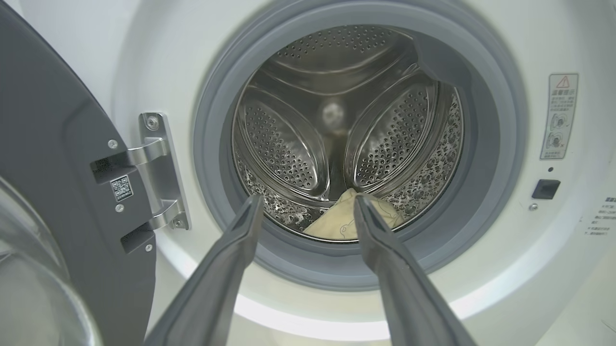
Tell me the distance between the camera and the cream garment at 339,223. Write numbers in words.
seventeen inches
Would you say the steel hinge at 161,168 is behind pixel 309,12, depth-wise, from the camera's view?
yep
what is distance of pixel 311,320 to the camera
Write numbers in words.
thirteen inches
What depth would a depth sensor at the camera report for pixel 414,82? Write numbers in words.
twenty inches
What's the length of the vector from the cream garment at 339,223 to pixel 314,197? Write numbers in words.
eight inches
Going by depth from the camera, is pixel 461,192 the nearer one relative to pixel 314,197?
yep
I'd like to know which is nearer the camera: pixel 563,108 or pixel 546,276.
pixel 563,108
